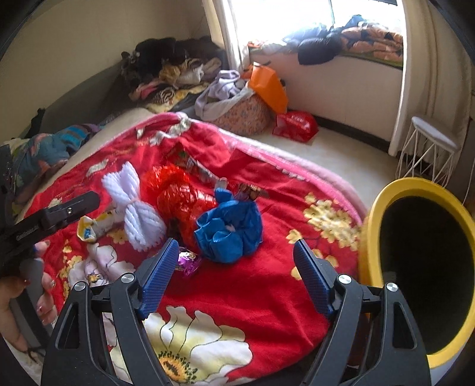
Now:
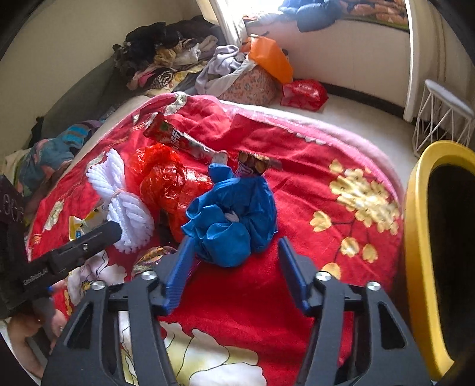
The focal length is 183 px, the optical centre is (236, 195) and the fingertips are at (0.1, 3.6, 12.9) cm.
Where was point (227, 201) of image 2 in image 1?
[228, 216]
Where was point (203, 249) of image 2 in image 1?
[208, 249]
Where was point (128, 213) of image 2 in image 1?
[144, 218]
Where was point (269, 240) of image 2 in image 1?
[256, 247]
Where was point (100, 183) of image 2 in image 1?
[116, 190]
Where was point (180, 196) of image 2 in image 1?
[192, 209]
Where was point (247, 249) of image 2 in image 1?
[240, 252]
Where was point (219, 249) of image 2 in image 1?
[221, 249]
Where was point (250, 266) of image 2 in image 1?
[242, 264]
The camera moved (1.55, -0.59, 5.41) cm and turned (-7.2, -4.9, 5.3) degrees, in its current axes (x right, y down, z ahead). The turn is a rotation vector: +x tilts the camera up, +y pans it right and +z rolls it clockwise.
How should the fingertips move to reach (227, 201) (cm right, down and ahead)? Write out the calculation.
Match in image 1: (228, 216)
Lens distortion: small
Corrected for the turn = (228, 216) rotated by (7.2, 4.9, -5.3) degrees = (245, 193)
Shift in x = 245 - 227 = 18 px
Pixels from centre = 245 - 236 = 9 px
Depth = (focal length * move right - pixels from centre * move ahead) / shift = (183 * 1.55 - 9 * 5.41) / 18 = (283.65 - 48.69) / 18 = 234.96 / 18 = 13.1 cm
Right of the camera = (x - centre x) * depth / focal length = (227 - 236) * 13.1 / 183 = -0.6 cm
Down from the camera = (y - centre y) * depth / focal length = (201 - 195) * 13.1 / 183 = 0.4 cm
Offset = (right, down, depth) - fingertips = (-0.6, 0.4, 13.1) - (0.1, 3.6, 12.9) = (-0.7, -3.2, 0.2) cm
Between the fingers? no
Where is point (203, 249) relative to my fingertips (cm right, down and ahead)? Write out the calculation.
Match in image 1: (208, 249)
Lens distortion: small
Corrected for the turn = (208, 249) rotated by (7.2, 4.9, -5.3) degrees = (228, 226)
Shift in x = 228 - 203 = 25 px
Pixels from centre = 228 - 236 = -8 px
Depth = (focal length * move right - pixels from centre * move ahead) / shift = (183 * 1.55 - (-8) * 5.41) / 25 = (283.65 - (-43.28)) / 25 = 326.93 / 25 = 13.1 cm
Right of the camera: about -2.5 cm
Down from the camera: about 4.1 cm
Offset = (right, down, depth) - fingertips = (-2.5, 4.1, 13.1) - (0.1, 3.6, 12.9) = (-2.6, 0.5, 0.2) cm
Between the fingers? maybe
